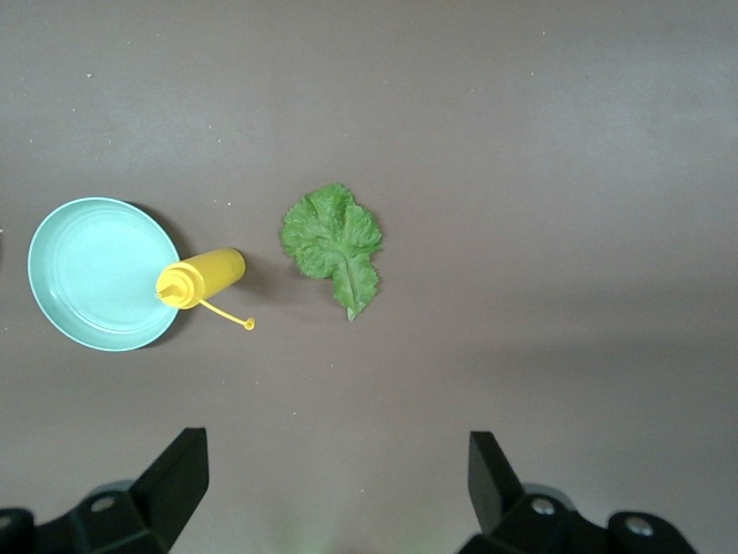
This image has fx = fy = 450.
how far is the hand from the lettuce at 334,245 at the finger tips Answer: ~0.408 m
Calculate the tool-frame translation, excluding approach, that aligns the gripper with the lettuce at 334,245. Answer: 0.031 m to the left; 0.055 m up
